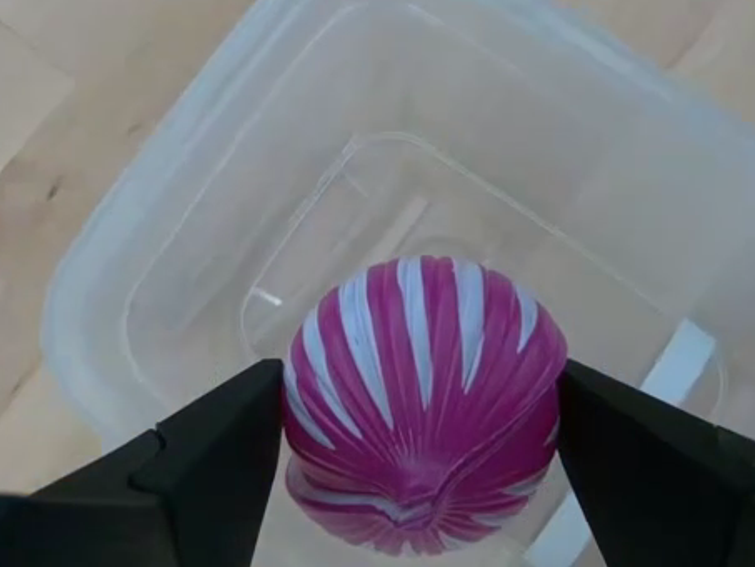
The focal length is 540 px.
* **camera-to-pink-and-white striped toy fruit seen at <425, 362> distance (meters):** 0.09
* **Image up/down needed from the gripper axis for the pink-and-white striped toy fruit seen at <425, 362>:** up
